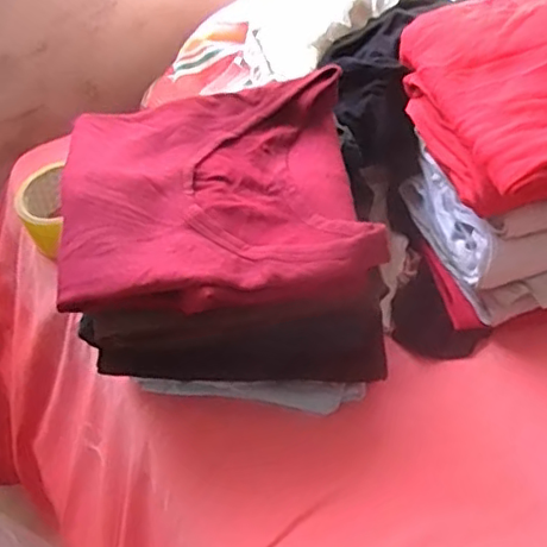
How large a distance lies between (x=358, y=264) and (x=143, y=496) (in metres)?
0.293

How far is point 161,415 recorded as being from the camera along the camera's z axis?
60.9 cm

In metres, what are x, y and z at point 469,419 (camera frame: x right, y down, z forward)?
(0.166, 0.123, 0.595)

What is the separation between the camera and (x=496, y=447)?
0.576 meters

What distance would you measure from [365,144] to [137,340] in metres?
0.301

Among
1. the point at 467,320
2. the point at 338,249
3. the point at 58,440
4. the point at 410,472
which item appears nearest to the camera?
the point at 338,249

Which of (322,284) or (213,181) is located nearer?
(322,284)

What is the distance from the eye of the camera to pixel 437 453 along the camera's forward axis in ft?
1.872

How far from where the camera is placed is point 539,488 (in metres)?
0.553

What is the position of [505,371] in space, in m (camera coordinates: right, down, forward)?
(0.209, 0.088, 0.632)

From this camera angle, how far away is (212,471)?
1.903ft

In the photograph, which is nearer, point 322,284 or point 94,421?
point 322,284

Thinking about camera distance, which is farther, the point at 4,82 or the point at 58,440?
the point at 4,82

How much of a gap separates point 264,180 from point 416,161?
0.210m

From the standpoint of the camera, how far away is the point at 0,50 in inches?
35.63

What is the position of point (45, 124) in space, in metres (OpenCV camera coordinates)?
(-0.332, -0.218, 1.007)

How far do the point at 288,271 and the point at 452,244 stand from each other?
21.1cm

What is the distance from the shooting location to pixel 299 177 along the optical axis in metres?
0.568

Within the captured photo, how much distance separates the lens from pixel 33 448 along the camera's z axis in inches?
31.31

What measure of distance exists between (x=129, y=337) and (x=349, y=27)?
1.316ft

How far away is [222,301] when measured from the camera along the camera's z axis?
1.666 ft

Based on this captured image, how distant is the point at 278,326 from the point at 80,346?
0.791 feet

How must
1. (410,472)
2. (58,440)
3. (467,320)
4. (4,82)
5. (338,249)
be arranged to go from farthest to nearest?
(4,82), (58,440), (467,320), (410,472), (338,249)
